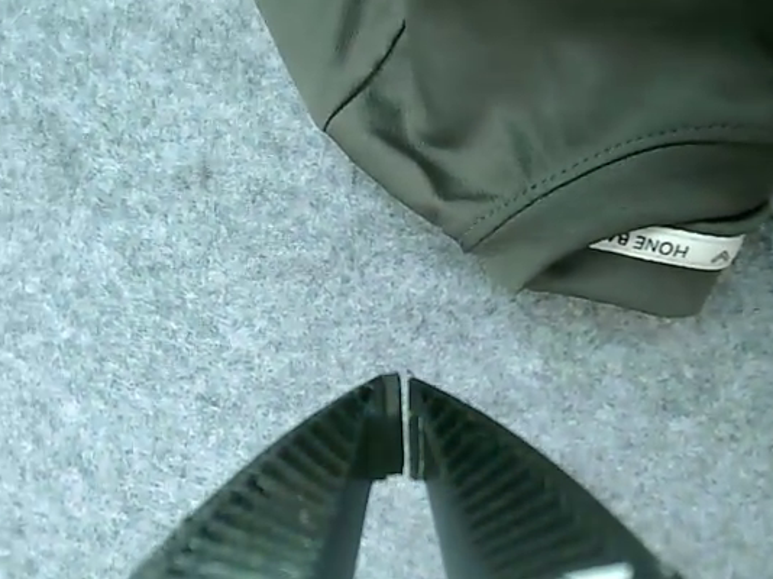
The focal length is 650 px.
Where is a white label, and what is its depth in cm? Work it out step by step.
Position in the image: (665, 245)
Edge pixels: (606, 239), (735, 254)
Size in the image = sqrt((735 - 606)^2 + (254 - 239)^2) = 130 px
True size: about 3.3 cm
Depth = focal length * true size / size in the image = 650 * 3.3 / 130 = 16.5 cm
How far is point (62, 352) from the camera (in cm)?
24.1
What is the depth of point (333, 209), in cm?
21.2
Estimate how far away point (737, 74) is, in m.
0.151
